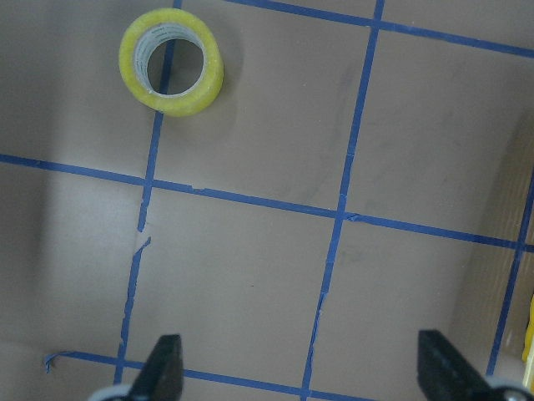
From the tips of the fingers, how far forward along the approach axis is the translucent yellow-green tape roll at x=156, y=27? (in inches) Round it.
11 in.
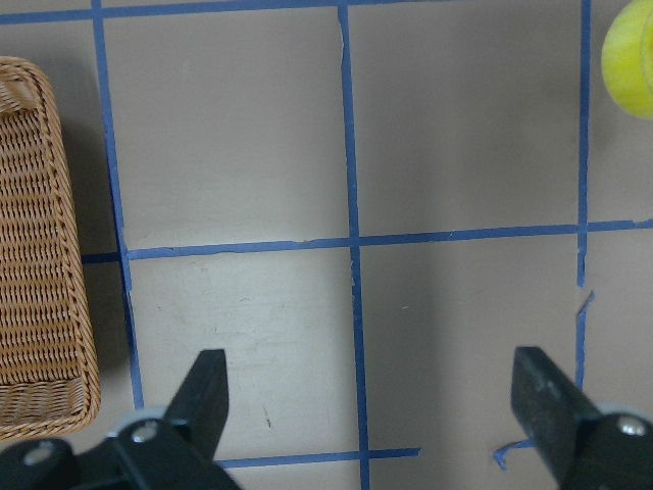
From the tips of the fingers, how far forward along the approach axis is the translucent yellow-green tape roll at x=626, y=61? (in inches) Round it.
10 in.
